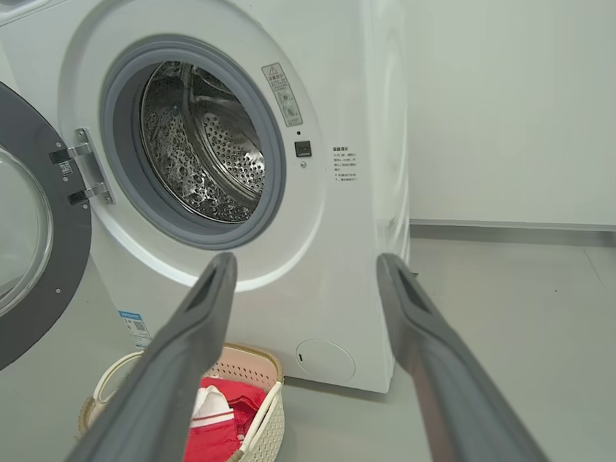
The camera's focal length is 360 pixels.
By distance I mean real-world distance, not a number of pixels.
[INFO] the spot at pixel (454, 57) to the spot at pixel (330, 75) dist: 66 centimeters
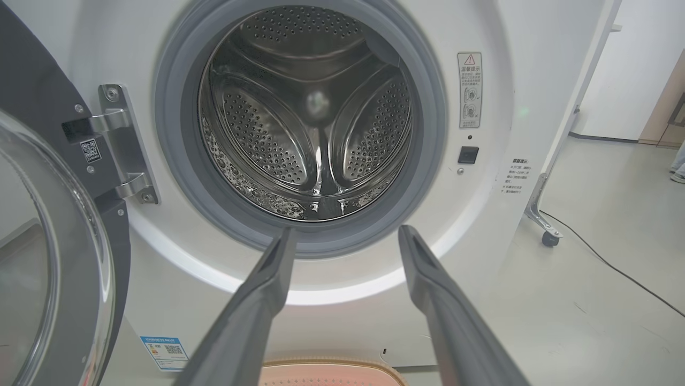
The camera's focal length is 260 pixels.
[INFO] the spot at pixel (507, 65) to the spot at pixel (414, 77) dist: 9 centimeters
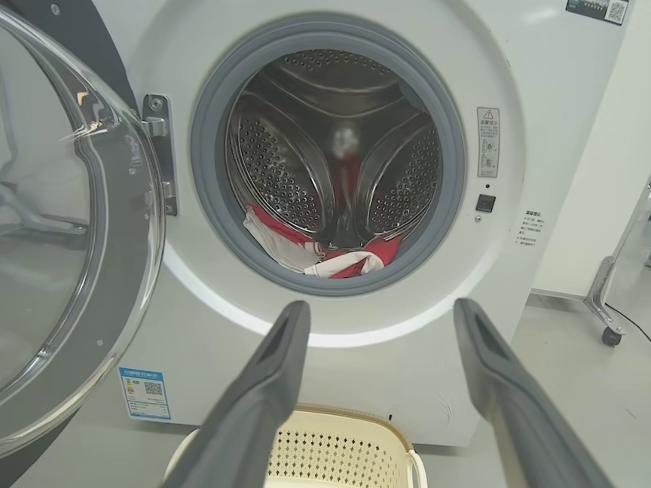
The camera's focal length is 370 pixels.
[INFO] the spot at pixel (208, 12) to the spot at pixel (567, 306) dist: 132 centimeters
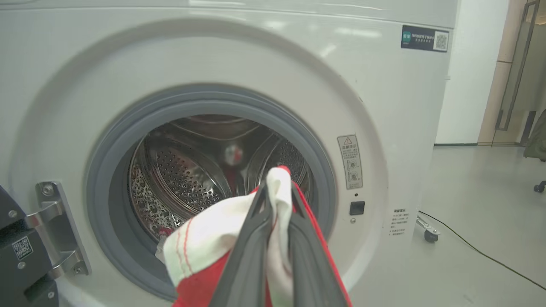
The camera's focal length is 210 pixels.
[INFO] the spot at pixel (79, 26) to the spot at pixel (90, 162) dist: 14 centimeters
